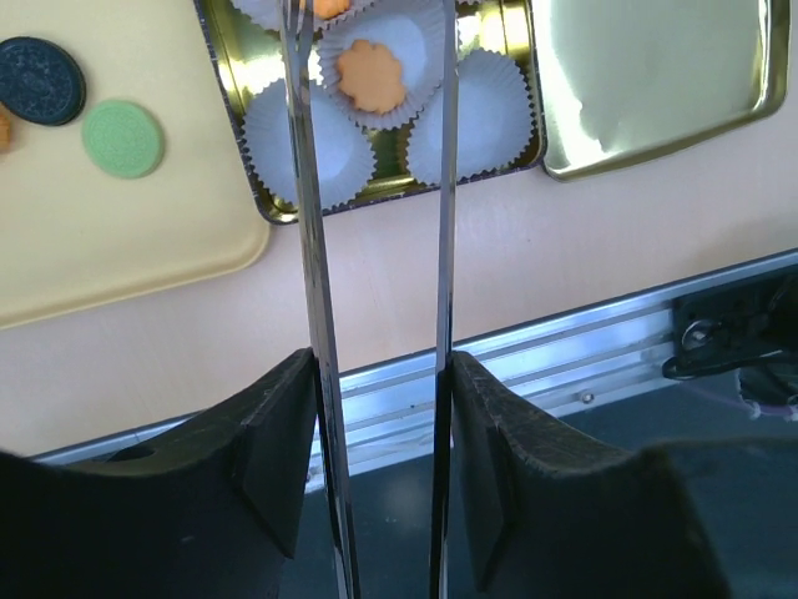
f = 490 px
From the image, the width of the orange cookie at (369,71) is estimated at 1.6 inches.
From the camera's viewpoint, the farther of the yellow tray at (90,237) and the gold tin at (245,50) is the yellow tray.
